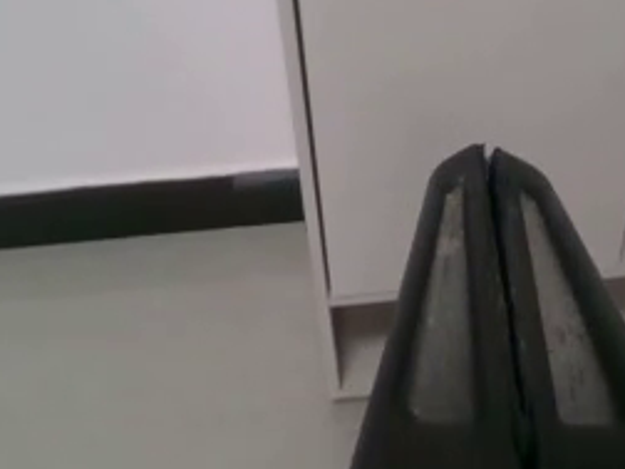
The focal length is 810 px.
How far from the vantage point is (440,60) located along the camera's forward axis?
1.426ft

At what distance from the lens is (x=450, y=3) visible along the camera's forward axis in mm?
413

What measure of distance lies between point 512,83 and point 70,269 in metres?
0.464

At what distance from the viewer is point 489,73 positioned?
442mm

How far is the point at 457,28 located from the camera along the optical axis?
16.64 inches

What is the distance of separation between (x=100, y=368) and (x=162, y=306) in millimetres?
72

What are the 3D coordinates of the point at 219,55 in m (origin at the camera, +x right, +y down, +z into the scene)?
(-0.074, -0.147, 0.673)

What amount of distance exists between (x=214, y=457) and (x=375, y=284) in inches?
7.54

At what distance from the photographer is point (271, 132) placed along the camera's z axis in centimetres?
71.9

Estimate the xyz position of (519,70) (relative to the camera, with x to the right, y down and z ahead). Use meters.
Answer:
(0.117, -0.093, 0.442)

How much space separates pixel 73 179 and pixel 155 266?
103mm

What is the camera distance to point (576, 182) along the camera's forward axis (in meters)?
0.499

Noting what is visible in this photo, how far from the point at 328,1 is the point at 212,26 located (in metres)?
0.265

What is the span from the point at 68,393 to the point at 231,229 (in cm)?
20.0

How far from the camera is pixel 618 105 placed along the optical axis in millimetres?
461

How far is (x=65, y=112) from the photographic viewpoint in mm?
701

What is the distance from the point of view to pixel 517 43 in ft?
1.411

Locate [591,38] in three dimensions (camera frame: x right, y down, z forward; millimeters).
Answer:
(155, -110, 430)
